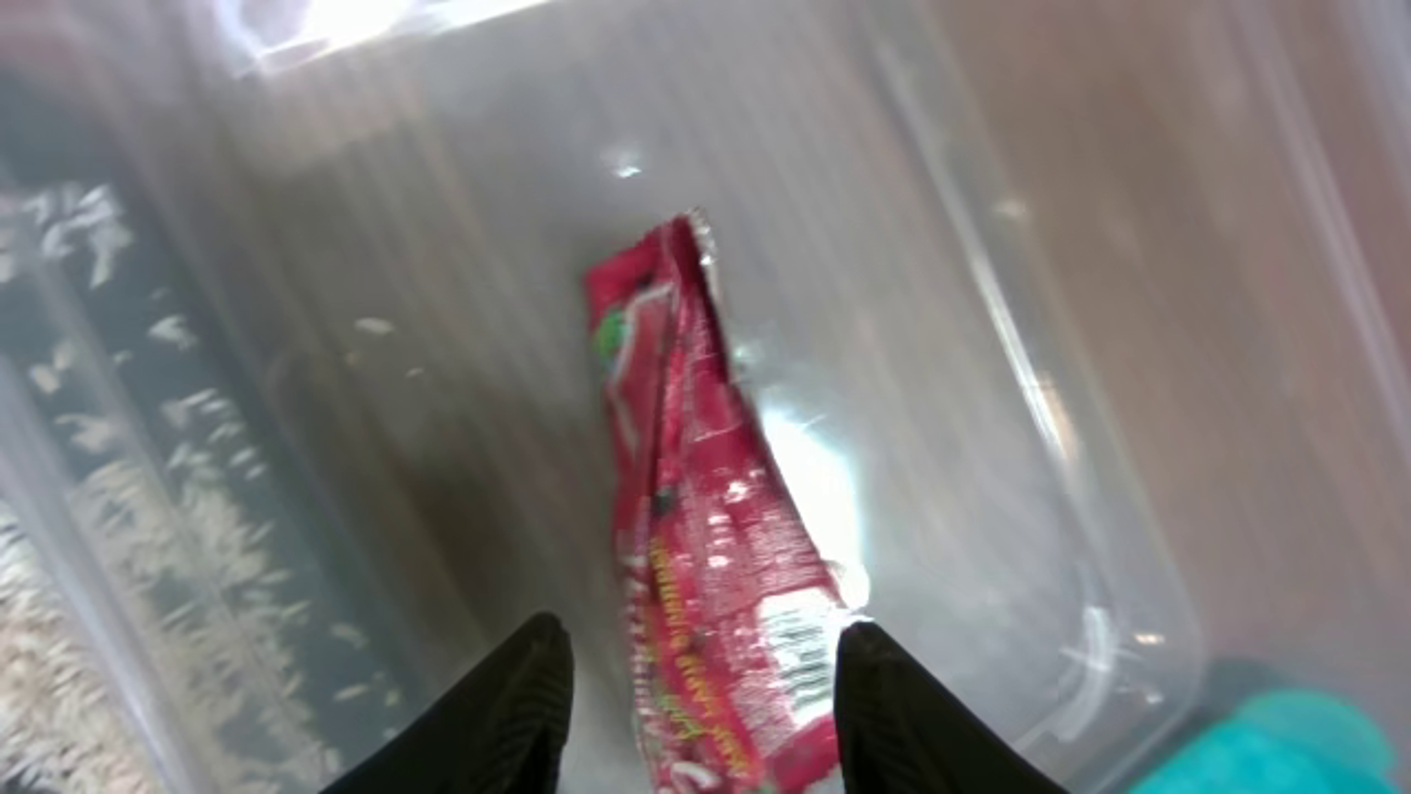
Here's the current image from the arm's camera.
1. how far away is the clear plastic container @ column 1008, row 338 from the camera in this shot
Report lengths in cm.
20.4
